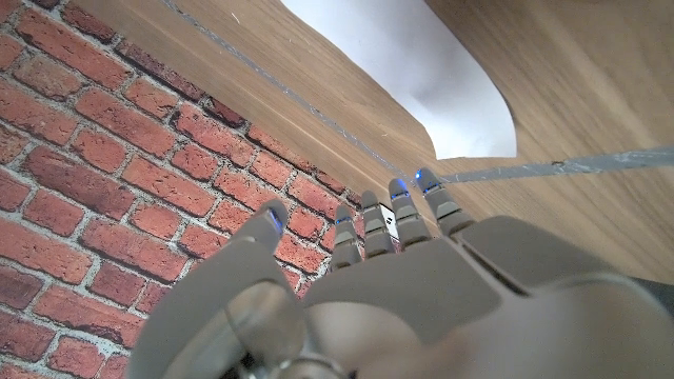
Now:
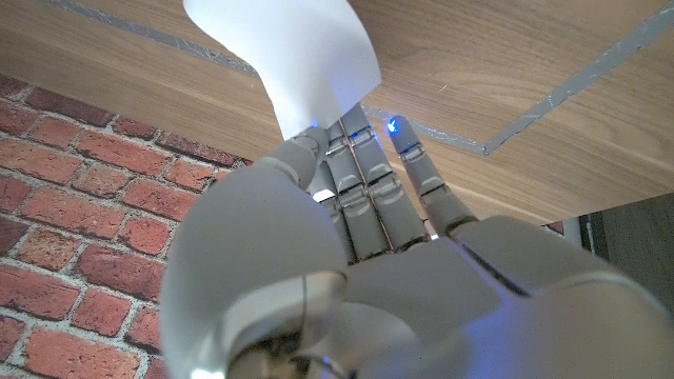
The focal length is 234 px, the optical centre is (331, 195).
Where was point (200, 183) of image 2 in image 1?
[162, 111]
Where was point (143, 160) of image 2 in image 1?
[99, 67]
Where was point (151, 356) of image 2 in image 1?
[103, 260]
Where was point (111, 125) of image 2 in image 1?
[58, 11]
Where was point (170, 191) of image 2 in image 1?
[128, 111]
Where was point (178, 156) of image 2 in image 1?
[140, 73]
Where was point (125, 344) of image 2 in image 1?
[79, 246]
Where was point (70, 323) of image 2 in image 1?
[21, 216]
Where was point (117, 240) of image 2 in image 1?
[69, 149]
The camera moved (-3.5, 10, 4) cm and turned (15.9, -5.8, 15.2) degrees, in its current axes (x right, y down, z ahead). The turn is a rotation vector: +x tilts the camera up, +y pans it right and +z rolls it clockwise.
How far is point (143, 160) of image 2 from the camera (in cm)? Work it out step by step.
Same point in image 1: (99, 67)
Lens distortion: small, but non-square pixels can throw off triangulation
Depth by eye: about 51.7 cm
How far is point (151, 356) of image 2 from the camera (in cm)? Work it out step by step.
Same point in image 1: (103, 260)
Lens distortion: small, but non-square pixels can throw off triangulation
Depth by eye: about 40.2 cm
